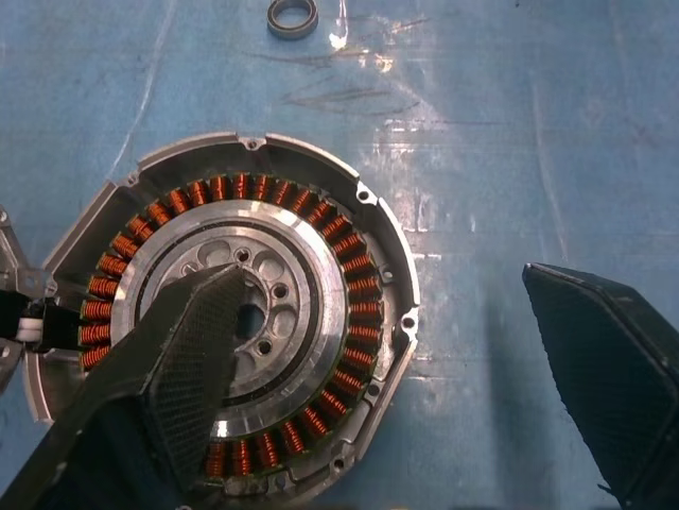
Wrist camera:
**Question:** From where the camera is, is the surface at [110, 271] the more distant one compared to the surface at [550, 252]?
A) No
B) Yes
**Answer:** A)

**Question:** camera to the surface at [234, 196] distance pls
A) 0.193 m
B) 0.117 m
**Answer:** B)

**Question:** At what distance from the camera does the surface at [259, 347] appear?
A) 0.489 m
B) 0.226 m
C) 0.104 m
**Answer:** C)

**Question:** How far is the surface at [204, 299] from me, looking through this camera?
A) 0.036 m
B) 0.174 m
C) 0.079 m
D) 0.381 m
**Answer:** C)

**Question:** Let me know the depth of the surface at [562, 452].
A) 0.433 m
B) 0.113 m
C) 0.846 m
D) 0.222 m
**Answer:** B)

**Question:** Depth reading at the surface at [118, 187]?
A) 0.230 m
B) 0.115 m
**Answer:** B)

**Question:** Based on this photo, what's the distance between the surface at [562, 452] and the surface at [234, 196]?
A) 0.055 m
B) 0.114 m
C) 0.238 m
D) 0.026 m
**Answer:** B)

